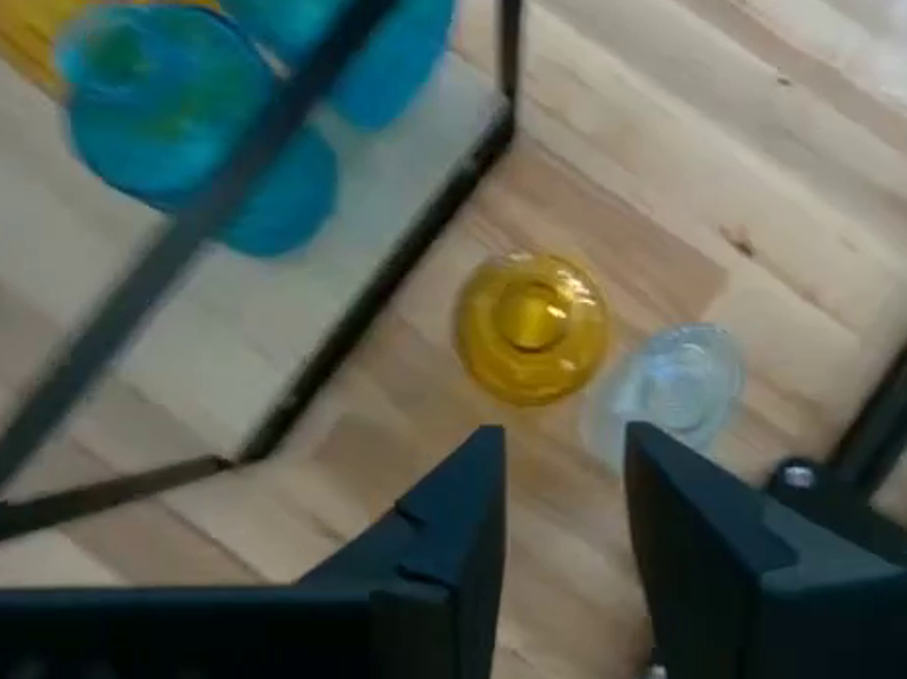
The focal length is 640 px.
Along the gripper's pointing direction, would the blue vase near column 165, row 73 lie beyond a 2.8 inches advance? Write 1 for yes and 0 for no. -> 1
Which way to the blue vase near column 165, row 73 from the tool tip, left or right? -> left
